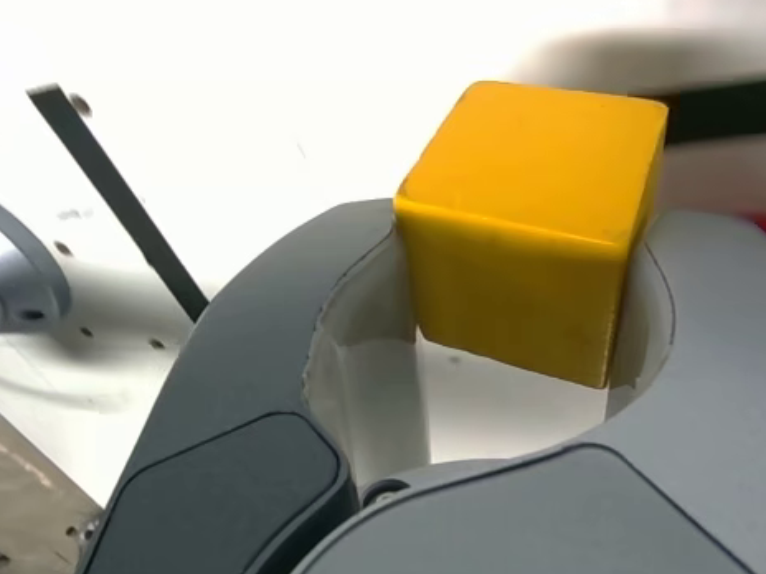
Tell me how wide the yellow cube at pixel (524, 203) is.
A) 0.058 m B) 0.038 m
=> B) 0.038 m
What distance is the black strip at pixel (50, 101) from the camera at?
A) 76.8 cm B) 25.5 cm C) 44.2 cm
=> B) 25.5 cm
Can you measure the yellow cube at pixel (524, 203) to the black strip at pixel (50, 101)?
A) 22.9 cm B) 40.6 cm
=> A) 22.9 cm
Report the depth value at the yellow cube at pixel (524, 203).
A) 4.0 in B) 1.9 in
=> A) 4.0 in
